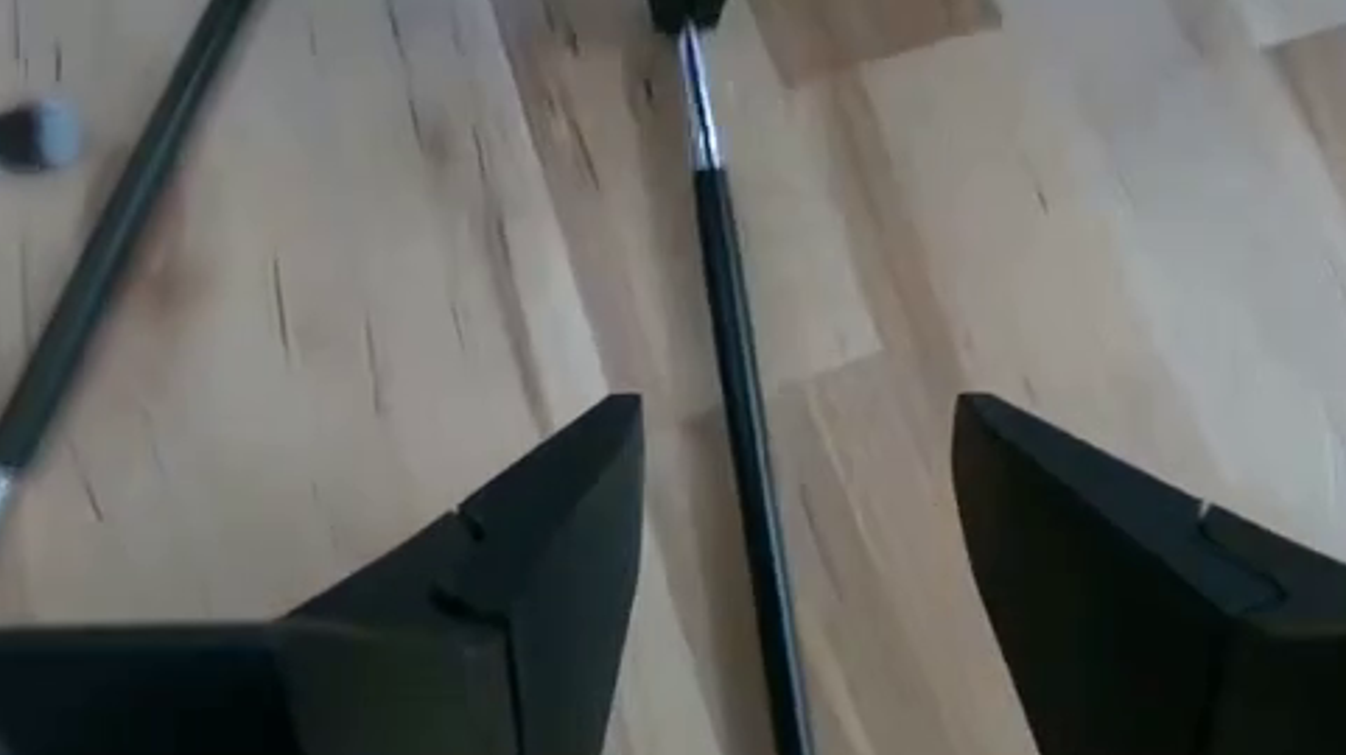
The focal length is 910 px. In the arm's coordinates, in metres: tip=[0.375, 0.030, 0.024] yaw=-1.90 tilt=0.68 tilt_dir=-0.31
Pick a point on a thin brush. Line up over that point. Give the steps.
Thin brush: pixel (12, 448)
Going straight down, the gripper lands at: (795, 462)
Offset right in the image ≈ -0.116 m
Offset up in the image ≈ -0.001 m
Image right, in the arm's axes = (cos(yaw), sin(yaw)) = (cos(-1.90), sin(-1.90)) = (-0.323, -0.946)
Image up, in the arm's axes = (-sin(yaw), cos(yaw)) = (0.946, -0.323)
Move = offset right × image right + offset up × image up = -0.116 × (-0.323, -0.946) + (-0.001) × (0.946, -0.323) = (0.037, 0.110) m
Target = tip + move = (0.375, 0.030) + (0.037, 0.110) = (0.412, 0.140) m
Length of the move = √(0.037² + 0.110²) = 0.116 m
Lined up before moving (within 0.02 m)? 0.116 ≥ 0.02, so no
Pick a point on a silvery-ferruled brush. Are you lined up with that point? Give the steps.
Silvery-ferruled brush: pixel (23, 141)
Going straight down, the gripper lands at: (795, 462)
Offset right in the image ≈ -0.124 m
Offset up in the image ≈ 0.047 m
Image right, in the arm's axes = (cos(yaw), sin(yaw)) = (cos(-1.90), sin(-1.90)) = (-0.323, -0.946)
Image up, in the arm's axes = (-sin(yaw), cos(yaw)) = (0.946, -0.323)
Move = offset right × image right + offset up × image up = -0.124 × (-0.323, -0.946) + 0.047 × (0.946, -0.323) = (0.085, 0.102) m
Target = tip + move = (0.375, 0.030) + (0.085, 0.102) = (0.460, 0.132) m
Length of the move = √(0.085² + 0.102²) = 0.133 m
Lined up (within 0.02 m)? 0.133 ≥ 0.02, so no
